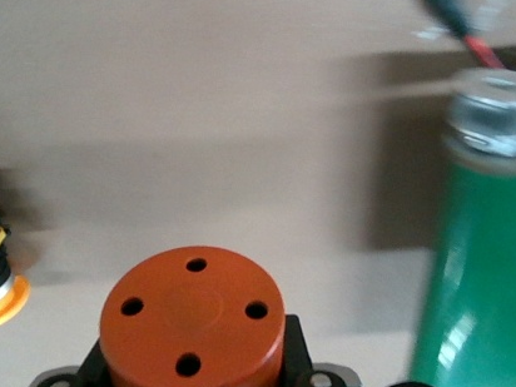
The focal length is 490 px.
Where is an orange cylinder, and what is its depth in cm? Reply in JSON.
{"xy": [194, 319], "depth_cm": 11.9}
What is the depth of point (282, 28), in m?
0.202
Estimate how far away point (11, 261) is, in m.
0.267
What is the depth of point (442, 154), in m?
0.238
